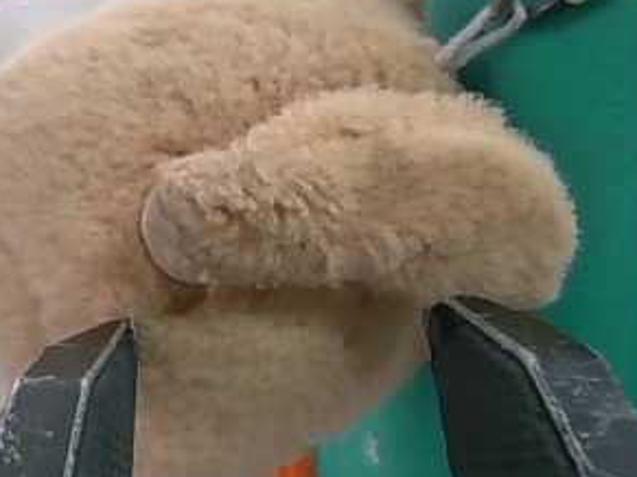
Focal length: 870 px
Looking at this photo, what's the depth of the spot at column 270, row 445 in centimetres? Answer in JSON. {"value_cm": 10.9}
How far from the camera would you say the spot at column 152, row 243 is in centimetres? Answer in JSON. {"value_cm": 10.0}
Say how much deeper the spot at column 607, row 226 sits than the spot at column 574, row 357. (Unit: centimetres) Answer in JSON. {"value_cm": 2.0}
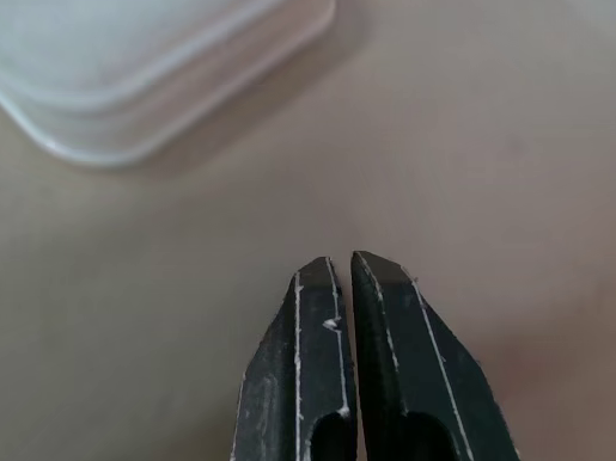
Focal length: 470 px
Looking at this photo, what's the depth of the spot at column 312, row 351 in centimetres? Answer in JSON. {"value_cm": 6.7}
How far from the camera would you say the spot at column 213, row 253 is in centimetres? Answer in JSON. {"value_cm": 10.0}
Say how much deeper the spot at column 354, row 214 sits than the spot at column 392, row 295. (Unit: centimetres) Answer in JSON. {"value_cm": 3.7}
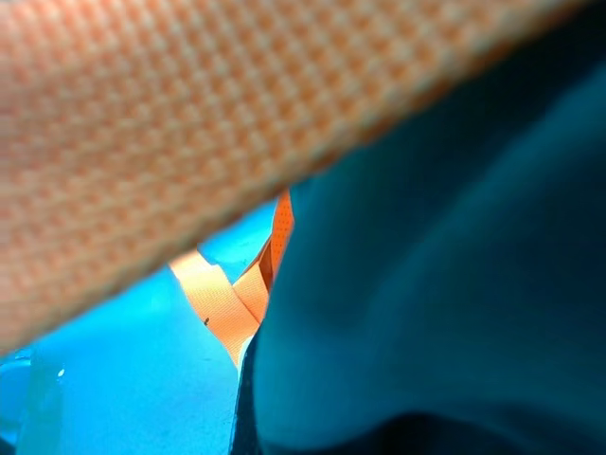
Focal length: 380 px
Looking at this photo, what's the depth of the spot at column 187, row 152 in centimetres? Answer in JSON. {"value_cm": 6.0}
How far from the camera would you say the spot at column 47, row 292 is in centimetres? Answer in JSON. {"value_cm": 5.7}
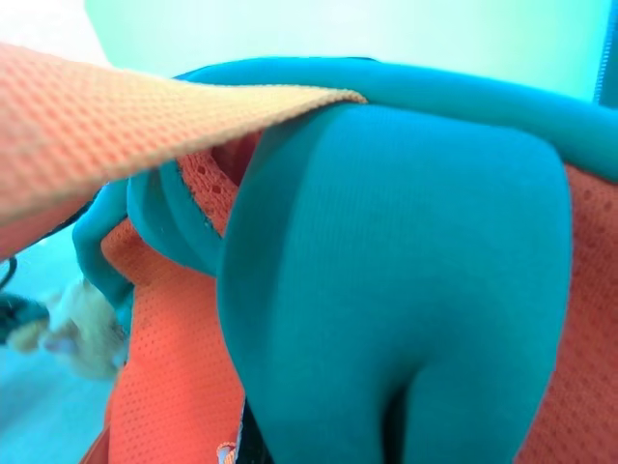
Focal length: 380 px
Looking at this photo, what's the depth of the spot at column 300, row 418 in centimetres? Answer in JSON. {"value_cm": 6.1}
How far from the camera would you say the spot at column 340, row 313 is in centimetres? Answer in JSON. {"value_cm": 5.9}
